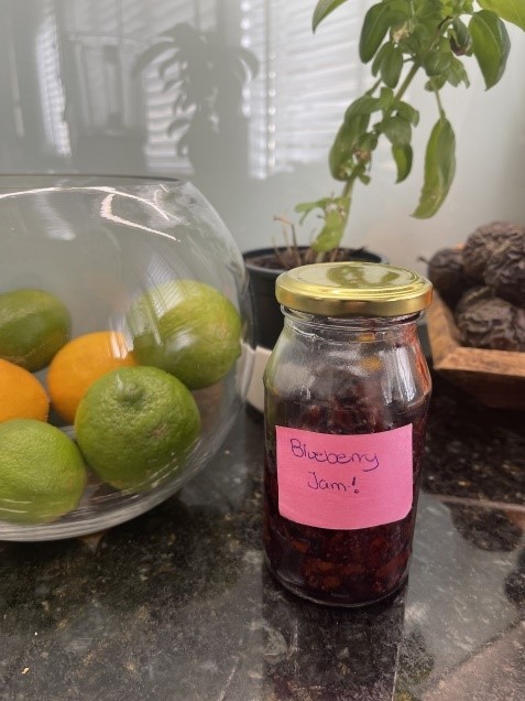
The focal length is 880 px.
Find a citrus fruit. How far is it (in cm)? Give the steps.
Position in the image: (135, 426)
Edges: (94, 470), (179, 381)
Apparent size = √((179 - 94)² + (470 - 381)²) = 123 px
Real size ≈ 5.8 cm
Distance from the camera = focal length · real size / apparent size = 880 · 5.8 / 123 = 41.5 cm
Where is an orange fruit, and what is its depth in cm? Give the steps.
Position in the image: (84, 368)
Edges: (51, 401), (120, 333)
Apparent size = √((120 - 51)² + (401 - 333)²) = 97 px
Real size ≈ 4.7 cm
Distance from the camera = focal length · real size / apparent size = 880 · 4.7 / 97 = 42.6 cm
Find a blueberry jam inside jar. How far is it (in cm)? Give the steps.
Position in the image: (346, 432)
Edges: (336, 604), (356, 263)
Apparent size = √((356 - 336)² + (604 - 263)²) = 342 px
Real size ≈ 15.1 cm
Distance from the camera = focal length · real size / apparent size = 880 · 15.1 / 342 = 38.9 cm
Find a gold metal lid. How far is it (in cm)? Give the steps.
Position in the image: (353, 290)
Edges: (275, 288), (431, 292)
Apparent size = √((431 - 275)² + (292 - 288)²) = 156 px
Real size ≈ 6.5 cm
Distance from the camera = focal length · real size / apparent size = 880 · 6.5 / 156 = 36.7 cm
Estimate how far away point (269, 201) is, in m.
0.665
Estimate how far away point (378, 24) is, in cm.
48.8
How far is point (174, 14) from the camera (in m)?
0.589
